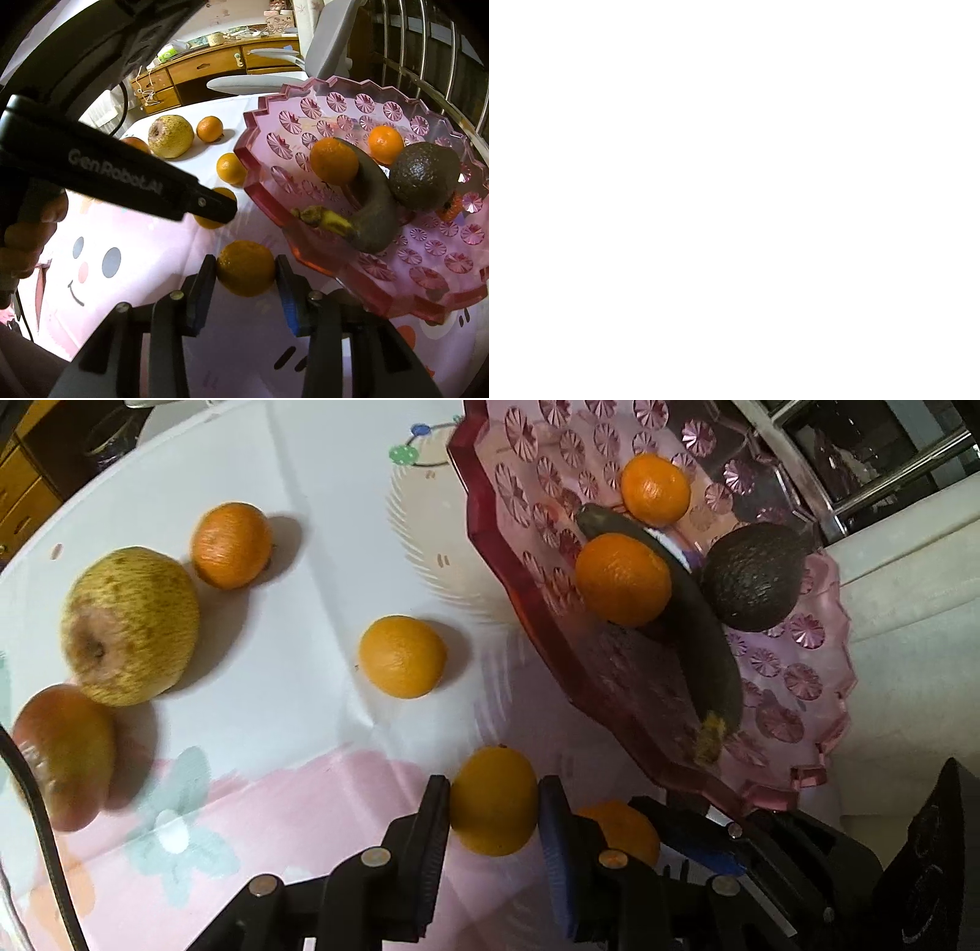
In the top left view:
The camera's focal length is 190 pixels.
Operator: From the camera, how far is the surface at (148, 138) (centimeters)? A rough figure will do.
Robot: 23
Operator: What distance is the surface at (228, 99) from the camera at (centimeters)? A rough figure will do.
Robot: 34
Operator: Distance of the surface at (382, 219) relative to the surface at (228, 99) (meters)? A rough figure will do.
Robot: 0.36
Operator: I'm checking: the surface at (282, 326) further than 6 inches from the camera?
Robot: No.
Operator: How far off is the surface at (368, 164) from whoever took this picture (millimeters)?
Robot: 138
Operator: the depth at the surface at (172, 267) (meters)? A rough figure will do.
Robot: 0.16
